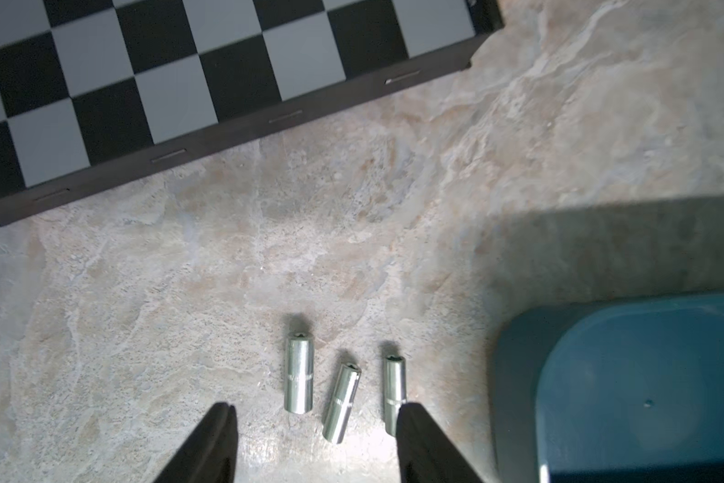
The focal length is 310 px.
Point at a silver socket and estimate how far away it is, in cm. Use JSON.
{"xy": [350, 373], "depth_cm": 20.7}
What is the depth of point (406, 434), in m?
0.086
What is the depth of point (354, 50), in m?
0.184
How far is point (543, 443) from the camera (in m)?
0.154
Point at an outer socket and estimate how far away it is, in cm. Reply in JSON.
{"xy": [393, 371], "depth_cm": 20.6}
